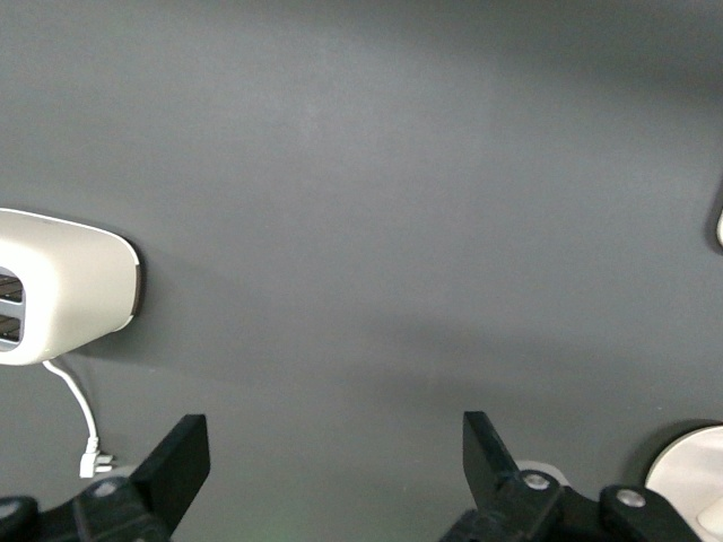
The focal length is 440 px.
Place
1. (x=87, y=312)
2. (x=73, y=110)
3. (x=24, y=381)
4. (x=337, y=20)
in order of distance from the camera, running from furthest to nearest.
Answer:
(x=24, y=381)
(x=73, y=110)
(x=337, y=20)
(x=87, y=312)

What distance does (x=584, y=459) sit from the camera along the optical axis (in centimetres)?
58.8

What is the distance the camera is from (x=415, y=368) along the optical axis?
582 millimetres

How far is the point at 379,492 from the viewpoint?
618 mm

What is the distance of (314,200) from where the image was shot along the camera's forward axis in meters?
0.553

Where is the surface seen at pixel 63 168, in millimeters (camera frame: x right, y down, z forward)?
(-393, -140, 566)

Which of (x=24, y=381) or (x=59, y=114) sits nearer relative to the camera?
(x=59, y=114)

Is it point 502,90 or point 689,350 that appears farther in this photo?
point 689,350

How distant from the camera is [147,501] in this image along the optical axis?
11.3 cm

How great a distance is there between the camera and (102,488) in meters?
0.106

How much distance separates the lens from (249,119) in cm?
54.1

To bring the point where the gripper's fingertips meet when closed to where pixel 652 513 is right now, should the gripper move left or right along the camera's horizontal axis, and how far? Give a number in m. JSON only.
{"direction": "right", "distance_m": 0.071}

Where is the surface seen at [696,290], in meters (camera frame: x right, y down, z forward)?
(0.413, 0.019, 0.541)

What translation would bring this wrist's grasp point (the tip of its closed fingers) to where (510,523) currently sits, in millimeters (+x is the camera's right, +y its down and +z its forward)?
(39, -13, -77)

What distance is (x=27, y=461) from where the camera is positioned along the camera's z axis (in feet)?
2.115

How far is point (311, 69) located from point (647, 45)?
39.1 cm

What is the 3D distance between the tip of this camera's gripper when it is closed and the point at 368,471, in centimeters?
49.7

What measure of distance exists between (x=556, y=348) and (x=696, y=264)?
0.196 m

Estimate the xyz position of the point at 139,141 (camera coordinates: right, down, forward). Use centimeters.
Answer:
(-28.7, -17.1, 55.4)

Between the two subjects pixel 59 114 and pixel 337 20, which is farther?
pixel 59 114

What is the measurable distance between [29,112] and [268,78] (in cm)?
31.4

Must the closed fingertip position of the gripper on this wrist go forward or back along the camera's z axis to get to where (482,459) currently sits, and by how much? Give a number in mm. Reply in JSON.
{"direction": "back", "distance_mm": 41}

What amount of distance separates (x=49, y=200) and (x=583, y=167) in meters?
0.684

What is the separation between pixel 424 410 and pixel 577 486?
237mm

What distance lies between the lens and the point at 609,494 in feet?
0.330

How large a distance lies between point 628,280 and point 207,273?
54.0 centimetres

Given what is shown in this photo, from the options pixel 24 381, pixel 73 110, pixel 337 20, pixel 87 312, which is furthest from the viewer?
pixel 24 381
